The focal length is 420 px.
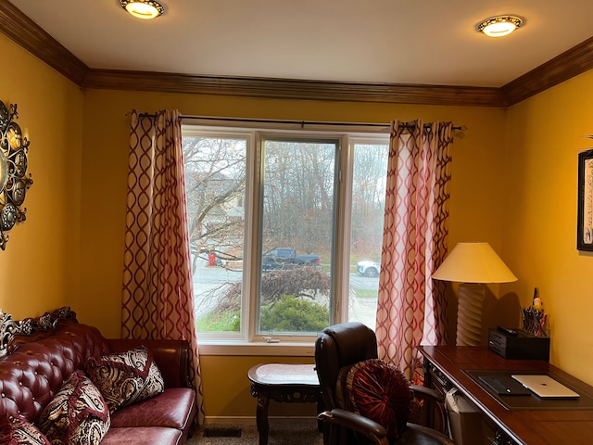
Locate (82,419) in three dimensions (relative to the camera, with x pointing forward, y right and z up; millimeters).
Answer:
(2010, -1015, -936)

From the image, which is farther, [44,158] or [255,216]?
[255,216]

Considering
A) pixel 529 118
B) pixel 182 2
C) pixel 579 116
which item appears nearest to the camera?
pixel 182 2

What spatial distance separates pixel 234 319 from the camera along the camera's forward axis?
3352mm

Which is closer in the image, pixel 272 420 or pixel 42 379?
pixel 42 379

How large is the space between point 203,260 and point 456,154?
2.15 m

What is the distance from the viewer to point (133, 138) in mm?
3053

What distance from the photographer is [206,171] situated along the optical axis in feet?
10.8

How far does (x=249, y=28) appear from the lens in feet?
7.57

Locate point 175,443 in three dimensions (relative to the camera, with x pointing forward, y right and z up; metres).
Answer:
(2.22, -0.64, -1.16)

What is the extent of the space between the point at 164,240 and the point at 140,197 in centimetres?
35

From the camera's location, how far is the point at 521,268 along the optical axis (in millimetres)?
3039

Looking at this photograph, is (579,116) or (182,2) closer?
(182,2)

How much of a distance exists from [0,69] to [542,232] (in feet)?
11.0

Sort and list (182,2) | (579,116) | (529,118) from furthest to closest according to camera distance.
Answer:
(529,118)
(579,116)
(182,2)

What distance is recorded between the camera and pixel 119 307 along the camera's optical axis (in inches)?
125

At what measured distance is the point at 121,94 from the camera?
3.16m

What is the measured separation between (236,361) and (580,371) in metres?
2.24

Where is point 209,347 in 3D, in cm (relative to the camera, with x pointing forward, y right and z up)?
(320, -66, -94)

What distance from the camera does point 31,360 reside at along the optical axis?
211 cm

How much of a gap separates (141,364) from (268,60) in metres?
2.10

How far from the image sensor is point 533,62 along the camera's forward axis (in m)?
2.66

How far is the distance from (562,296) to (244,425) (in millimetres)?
2387
